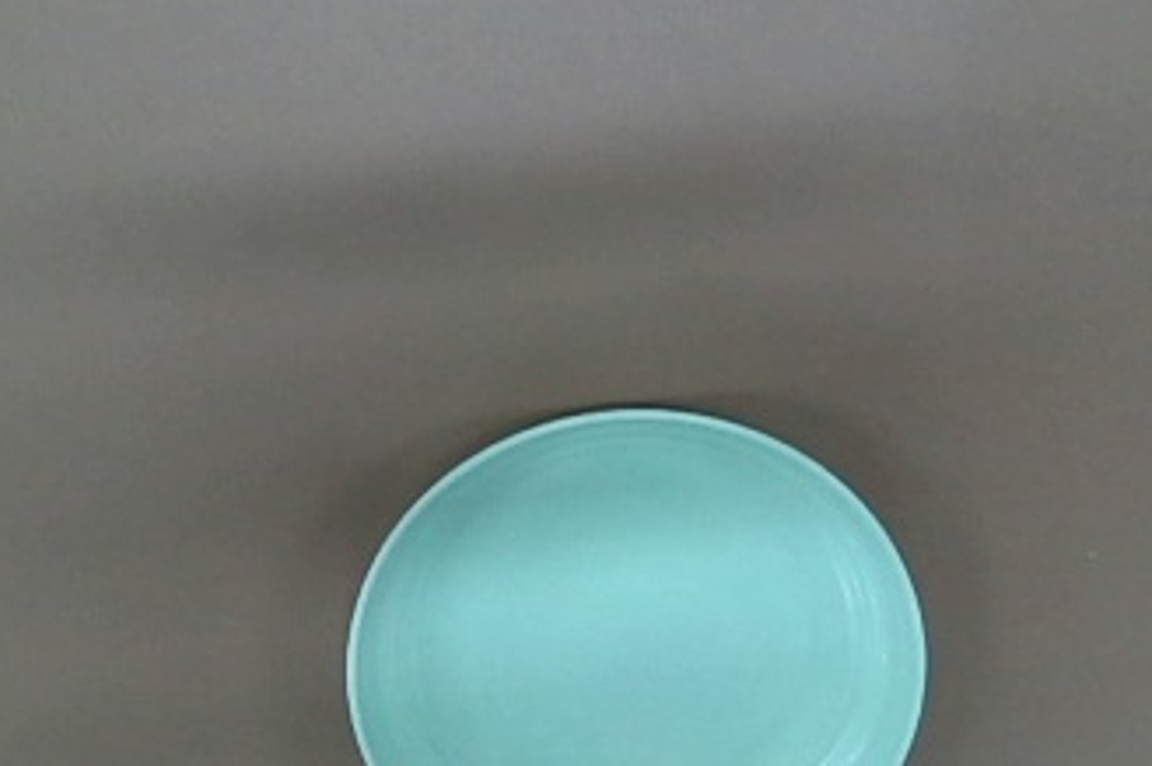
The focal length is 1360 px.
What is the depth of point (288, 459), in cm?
46.7
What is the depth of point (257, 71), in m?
0.429
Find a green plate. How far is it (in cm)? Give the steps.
Location: (635, 669)
Opposite edges: (351, 666), (922, 666)
Size in pixels = 922 - 351 = 571 px
Real size ≈ 19.6 cm
Depth = focal length × real size / size in pixels = 1360 × 19.6 / 571 = 46.7 cm
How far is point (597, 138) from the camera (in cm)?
43.7
